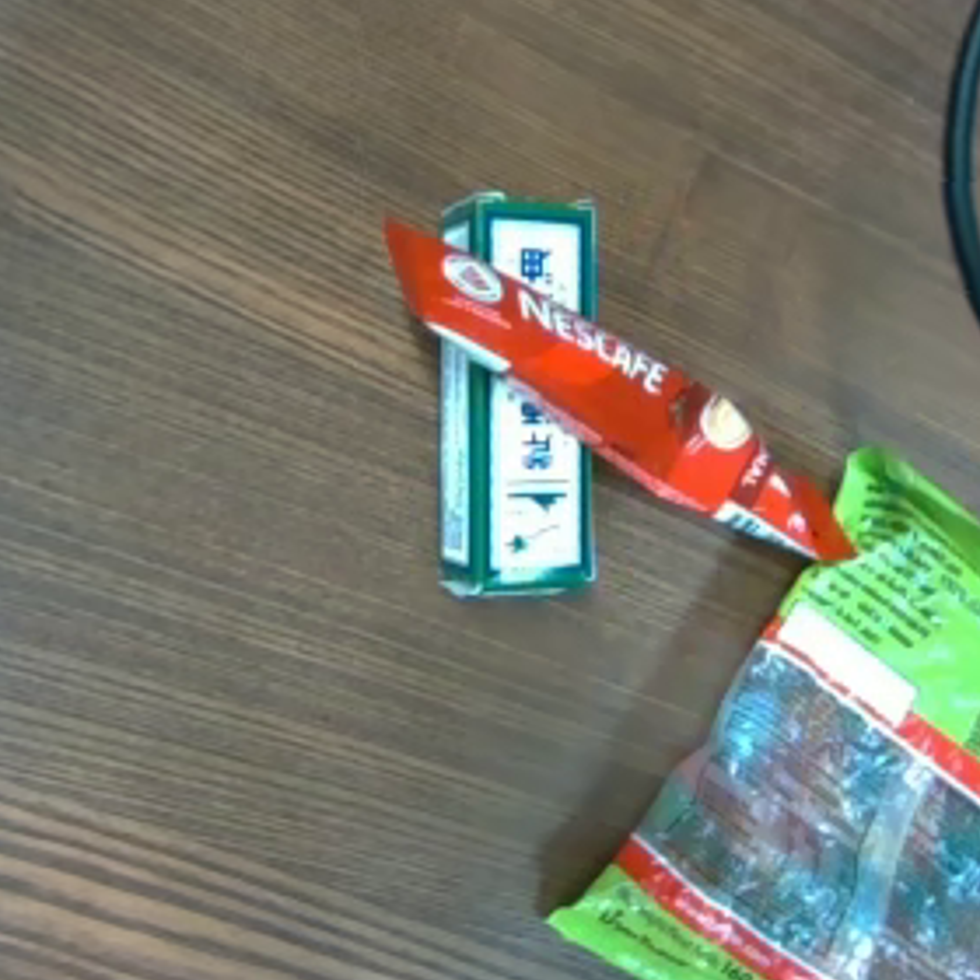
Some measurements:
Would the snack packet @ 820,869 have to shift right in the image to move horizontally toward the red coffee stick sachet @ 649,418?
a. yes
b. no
b

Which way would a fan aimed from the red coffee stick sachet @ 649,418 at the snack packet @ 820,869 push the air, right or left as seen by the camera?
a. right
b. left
a

